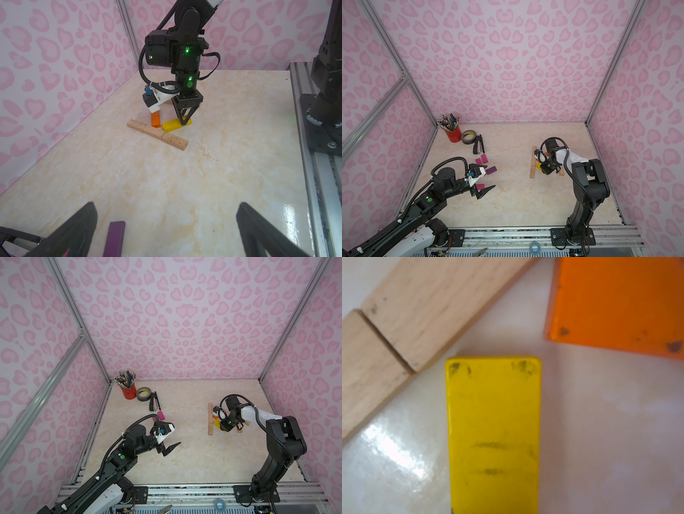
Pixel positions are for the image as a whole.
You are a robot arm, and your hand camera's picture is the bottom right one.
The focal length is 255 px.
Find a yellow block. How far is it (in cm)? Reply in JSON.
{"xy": [493, 443], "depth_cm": 8.0}
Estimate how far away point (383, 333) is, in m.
0.076
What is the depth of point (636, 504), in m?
0.100
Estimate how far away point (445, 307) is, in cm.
7.4
